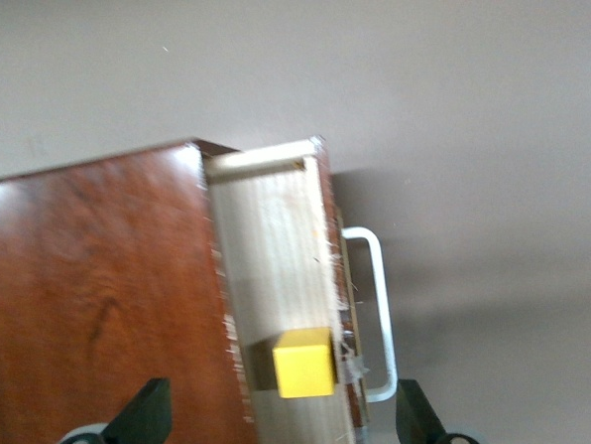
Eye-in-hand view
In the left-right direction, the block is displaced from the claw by 0.5cm right.
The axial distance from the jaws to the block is 14.7cm.
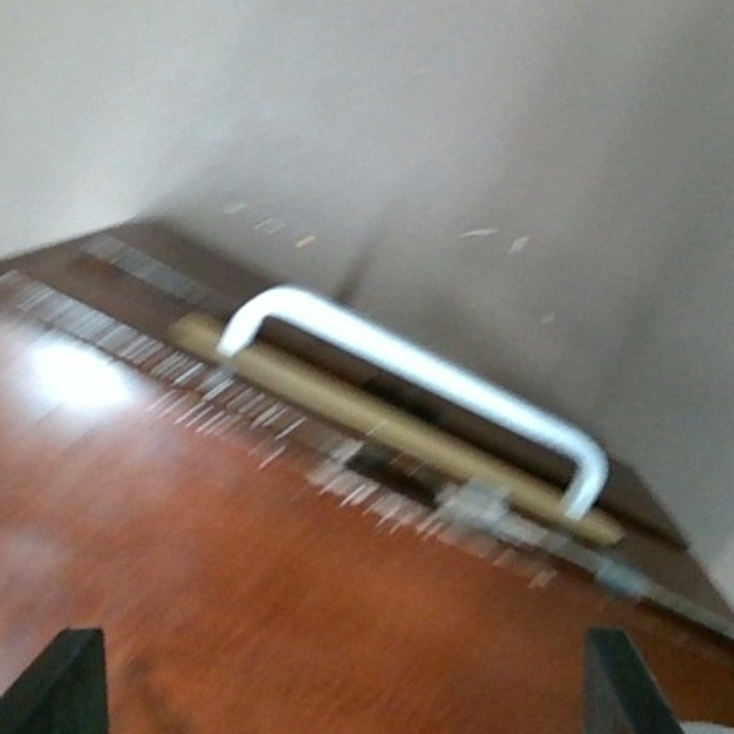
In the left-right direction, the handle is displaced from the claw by 3.1cm left.
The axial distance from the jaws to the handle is 15.8cm.
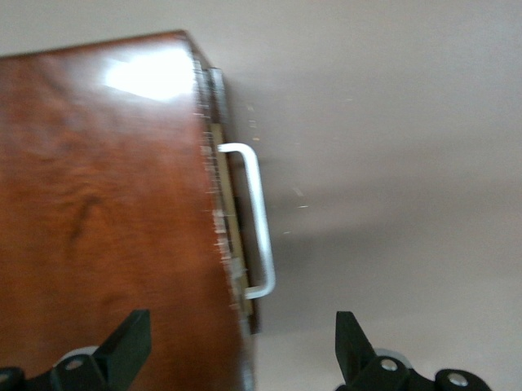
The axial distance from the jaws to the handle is 17.8cm.
